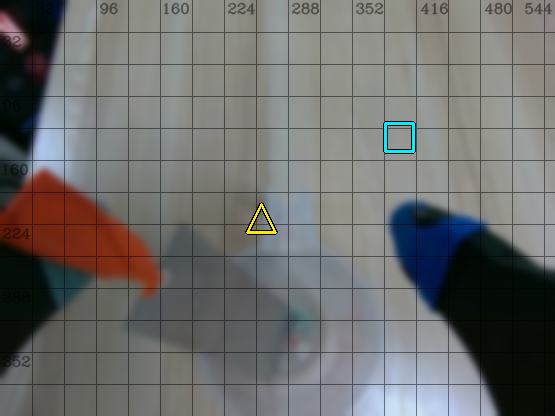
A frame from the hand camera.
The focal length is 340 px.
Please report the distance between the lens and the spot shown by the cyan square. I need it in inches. Estimated at 12.4 in.
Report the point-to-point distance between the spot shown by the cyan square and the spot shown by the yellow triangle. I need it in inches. Somewhere around 5.9 in.
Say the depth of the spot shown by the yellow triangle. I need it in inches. Close to 11.2 in.
